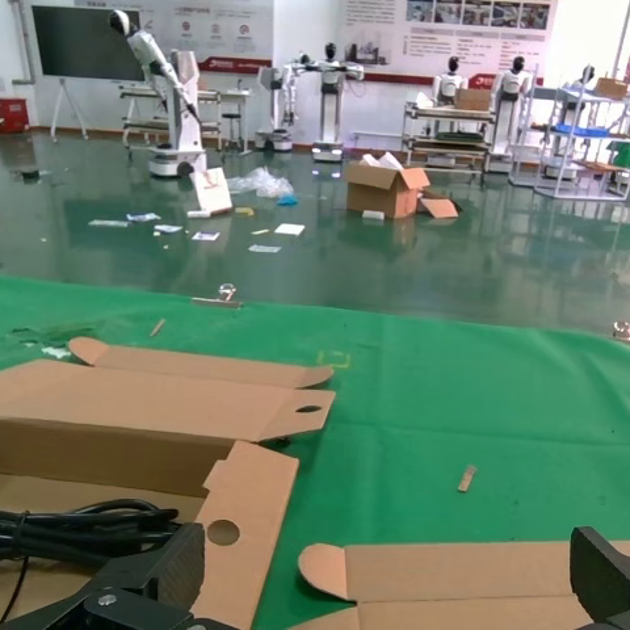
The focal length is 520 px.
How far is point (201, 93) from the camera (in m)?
5.346
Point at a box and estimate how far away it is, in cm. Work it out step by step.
Location: (378, 189)
Edge pixels: (348, 189), (418, 194)
Size in the image = sqrt((418 - 348)^2 + (194 - 189)^2) = 70 px
Physical size ≈ 57.0 cm
Distance from the camera = focal length * physical size / size in the image = 520 * 57.0 / 70 = 423.4 cm
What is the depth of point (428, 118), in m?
5.384
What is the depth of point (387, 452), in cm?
48.0
